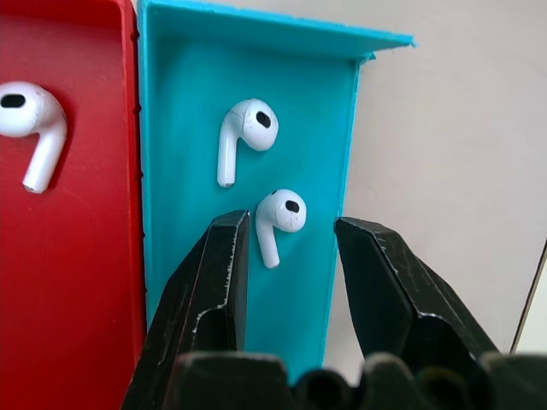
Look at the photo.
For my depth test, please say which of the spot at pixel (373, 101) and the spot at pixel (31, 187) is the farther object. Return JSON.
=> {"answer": "spot at pixel (373, 101)"}
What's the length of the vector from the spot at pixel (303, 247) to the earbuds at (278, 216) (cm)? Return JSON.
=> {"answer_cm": 2.3}
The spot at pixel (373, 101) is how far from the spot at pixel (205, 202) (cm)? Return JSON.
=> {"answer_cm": 7.5}
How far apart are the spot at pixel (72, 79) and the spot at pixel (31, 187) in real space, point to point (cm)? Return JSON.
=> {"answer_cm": 3.4}
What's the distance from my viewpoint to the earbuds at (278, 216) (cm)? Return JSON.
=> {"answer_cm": 11.7}
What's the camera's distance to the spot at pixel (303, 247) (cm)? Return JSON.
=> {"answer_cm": 13.3}
